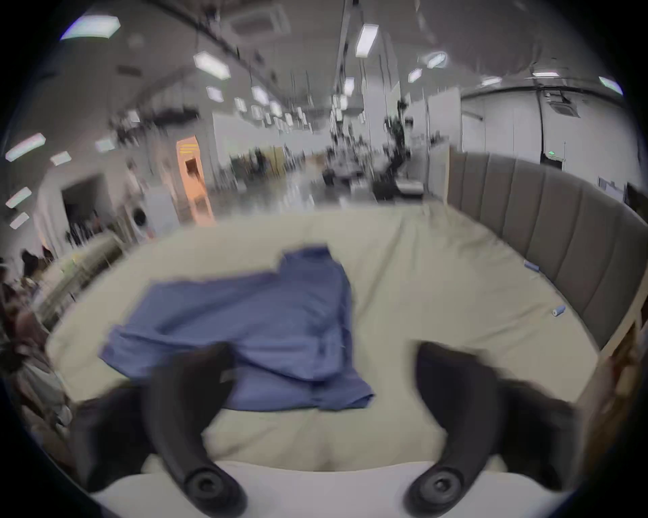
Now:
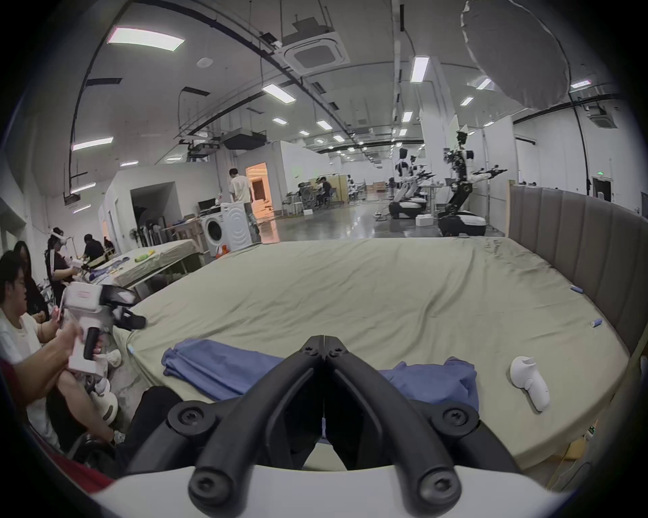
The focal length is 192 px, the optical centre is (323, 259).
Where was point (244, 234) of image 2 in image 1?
[171, 217]
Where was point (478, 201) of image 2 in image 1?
[417, 168]
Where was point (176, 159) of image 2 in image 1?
[105, 147]
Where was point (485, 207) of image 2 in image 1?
[424, 175]
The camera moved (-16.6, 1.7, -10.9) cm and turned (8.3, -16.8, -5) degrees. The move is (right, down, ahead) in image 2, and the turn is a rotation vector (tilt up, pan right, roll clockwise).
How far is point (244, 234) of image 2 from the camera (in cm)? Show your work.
Same point in image 1: (171, 217)
Lens distortion: too large to triangulate
Depth by eye ≈ 314.0 cm
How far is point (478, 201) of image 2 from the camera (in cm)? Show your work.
Same point in image 1: (417, 168)
Lens distortion: too large to triangulate
Depth by eye ≈ 287.0 cm
